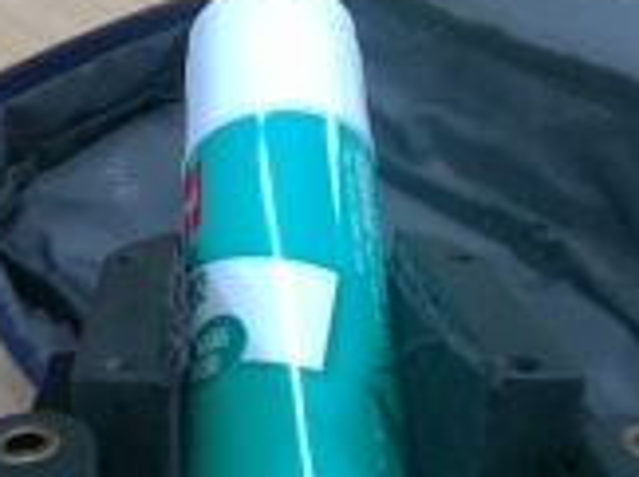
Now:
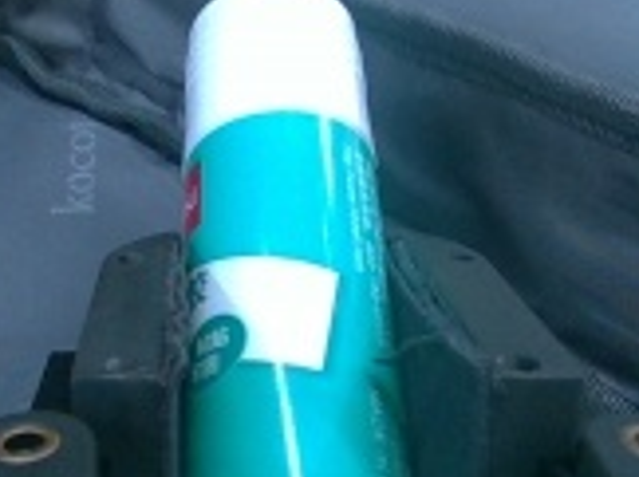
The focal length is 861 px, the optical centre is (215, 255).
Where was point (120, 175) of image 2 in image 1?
hidden
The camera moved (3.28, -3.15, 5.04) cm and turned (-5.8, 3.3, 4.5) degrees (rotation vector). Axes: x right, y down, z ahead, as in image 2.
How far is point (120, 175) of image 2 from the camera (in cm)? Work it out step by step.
In image 1: hidden, so can't triangulate
Depth ≈ 18.3 cm
